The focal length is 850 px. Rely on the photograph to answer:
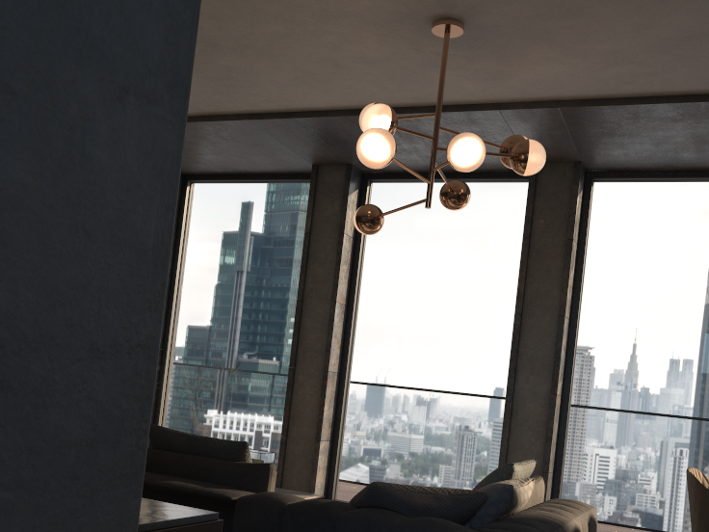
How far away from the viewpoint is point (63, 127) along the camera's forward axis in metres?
0.68

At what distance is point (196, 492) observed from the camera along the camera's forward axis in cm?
320

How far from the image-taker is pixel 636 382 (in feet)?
21.7

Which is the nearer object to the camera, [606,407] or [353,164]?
[606,407]

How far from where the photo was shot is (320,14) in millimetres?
4840

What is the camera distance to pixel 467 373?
7097 mm

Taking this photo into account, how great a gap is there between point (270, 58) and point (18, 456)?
5089 millimetres

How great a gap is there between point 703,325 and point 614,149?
1.47 meters

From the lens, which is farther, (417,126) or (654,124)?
(417,126)

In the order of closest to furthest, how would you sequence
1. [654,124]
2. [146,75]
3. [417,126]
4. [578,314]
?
[146,75]
[654,124]
[417,126]
[578,314]

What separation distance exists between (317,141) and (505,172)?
1589 mm

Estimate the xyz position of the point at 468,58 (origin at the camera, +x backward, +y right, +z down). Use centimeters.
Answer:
(-522, 66, -120)

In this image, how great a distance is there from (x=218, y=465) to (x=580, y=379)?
4071 mm

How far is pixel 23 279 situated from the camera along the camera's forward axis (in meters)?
0.64

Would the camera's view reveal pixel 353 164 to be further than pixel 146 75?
Yes

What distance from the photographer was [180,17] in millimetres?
827

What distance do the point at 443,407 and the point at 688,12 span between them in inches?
146

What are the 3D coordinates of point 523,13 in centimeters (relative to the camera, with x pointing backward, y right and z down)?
(-460, 86, -128)

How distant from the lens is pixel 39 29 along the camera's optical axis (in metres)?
0.65

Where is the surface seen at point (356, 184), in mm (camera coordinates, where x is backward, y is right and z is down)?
(-7639, 16, -706)

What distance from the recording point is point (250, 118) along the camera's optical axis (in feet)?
21.7

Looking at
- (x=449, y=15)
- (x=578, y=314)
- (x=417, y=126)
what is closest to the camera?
(x=449, y=15)

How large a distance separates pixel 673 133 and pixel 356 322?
2967 mm
